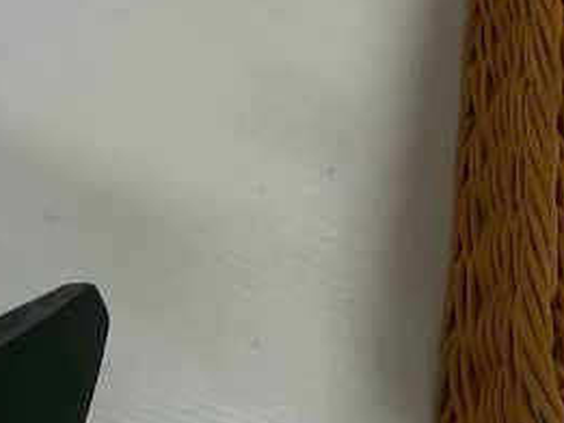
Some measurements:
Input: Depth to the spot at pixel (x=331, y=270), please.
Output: approx. 0.271 m
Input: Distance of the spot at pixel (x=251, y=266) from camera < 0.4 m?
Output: yes
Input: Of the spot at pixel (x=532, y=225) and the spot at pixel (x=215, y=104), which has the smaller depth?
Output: the spot at pixel (x=532, y=225)
